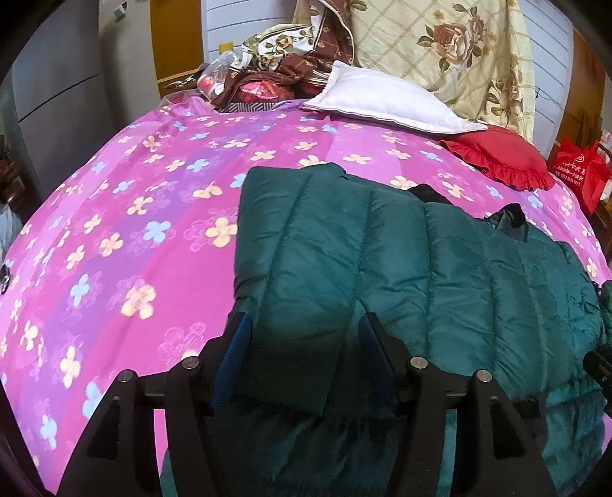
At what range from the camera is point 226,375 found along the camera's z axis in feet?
0.256

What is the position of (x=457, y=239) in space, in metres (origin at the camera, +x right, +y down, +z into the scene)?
(0.109, -0.012, 0.144)

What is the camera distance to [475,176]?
34.0cm

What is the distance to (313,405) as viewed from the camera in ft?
0.312

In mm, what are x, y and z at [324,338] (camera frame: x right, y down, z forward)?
(9, 40, 109)

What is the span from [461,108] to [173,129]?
95.7 centimetres

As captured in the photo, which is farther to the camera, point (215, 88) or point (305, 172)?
point (215, 88)

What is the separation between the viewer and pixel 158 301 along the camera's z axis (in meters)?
0.170

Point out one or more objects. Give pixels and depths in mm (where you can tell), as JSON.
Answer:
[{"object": "pink flowered bedspread", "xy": [134, 229], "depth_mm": 229}, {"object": "dark green quilted puffer jacket", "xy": [402, 268], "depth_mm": 131}, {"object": "red ruffled cushion", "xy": [505, 157]}, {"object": "white pillow", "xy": [383, 99], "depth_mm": 435}, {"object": "red shopping bag", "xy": [578, 172]}]

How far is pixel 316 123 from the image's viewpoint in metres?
0.444

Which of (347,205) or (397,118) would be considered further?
(397,118)

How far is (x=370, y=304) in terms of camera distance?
0.392ft

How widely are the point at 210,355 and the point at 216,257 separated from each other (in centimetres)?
13.6

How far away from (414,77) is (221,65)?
681 millimetres

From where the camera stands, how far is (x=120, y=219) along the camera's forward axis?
0.243 metres

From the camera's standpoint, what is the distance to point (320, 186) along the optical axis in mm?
167

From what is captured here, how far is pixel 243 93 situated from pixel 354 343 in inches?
29.90

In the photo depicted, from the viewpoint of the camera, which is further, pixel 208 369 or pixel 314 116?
pixel 314 116
